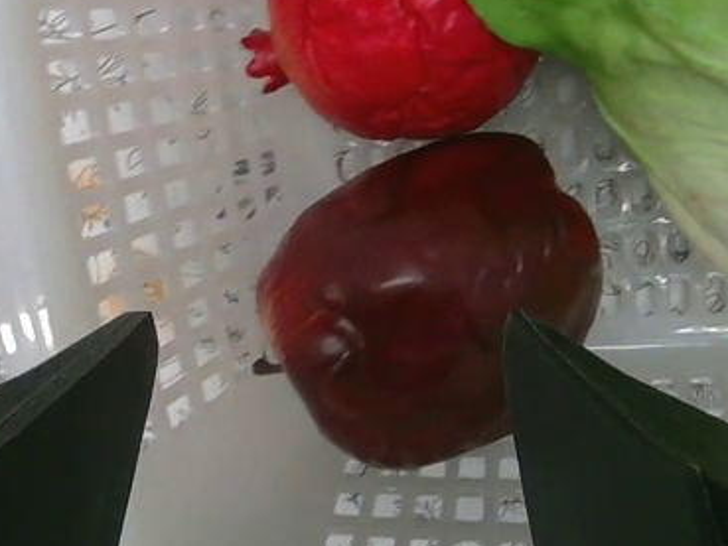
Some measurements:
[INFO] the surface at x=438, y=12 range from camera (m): 0.156
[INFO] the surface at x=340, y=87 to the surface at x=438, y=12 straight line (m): 0.028
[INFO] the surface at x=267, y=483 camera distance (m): 0.203
